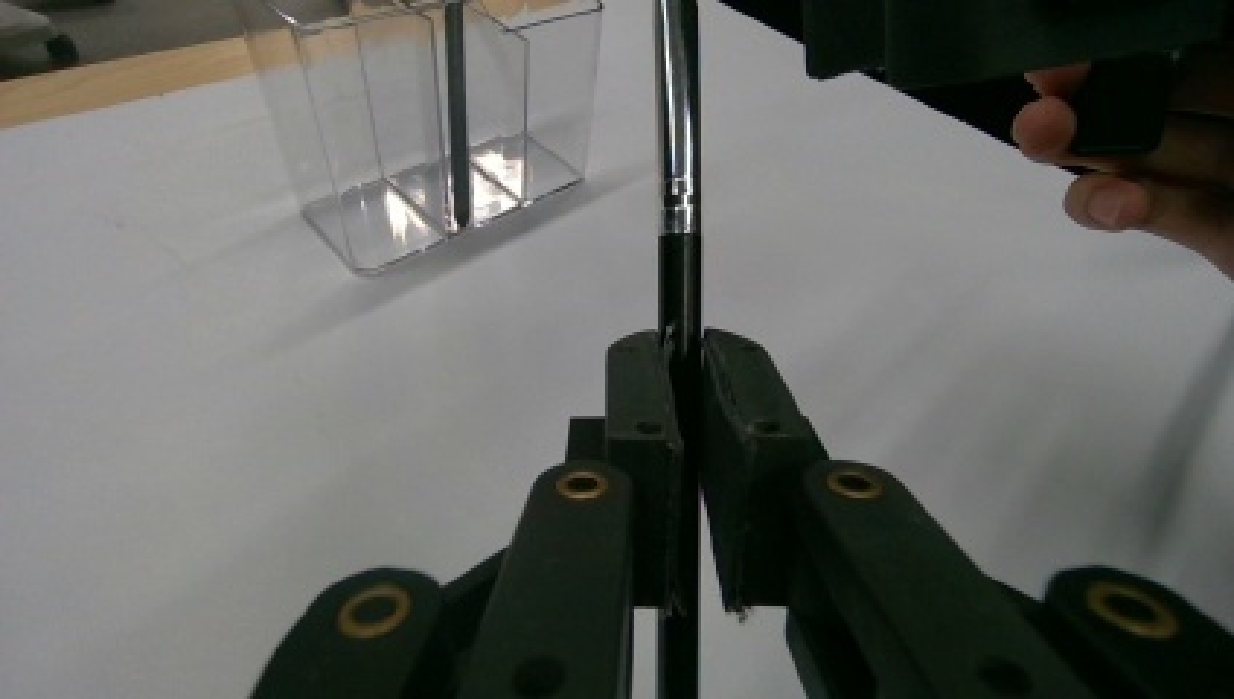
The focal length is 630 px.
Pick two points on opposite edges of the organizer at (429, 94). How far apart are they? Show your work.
Real size ≈ 13.1 cm
Opposite edges: (277, 136), (586, 136)
Size in the image = 586 - 277 = 309 px
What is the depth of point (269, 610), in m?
0.17
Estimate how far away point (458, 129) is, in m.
0.24
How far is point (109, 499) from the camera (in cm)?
18.6
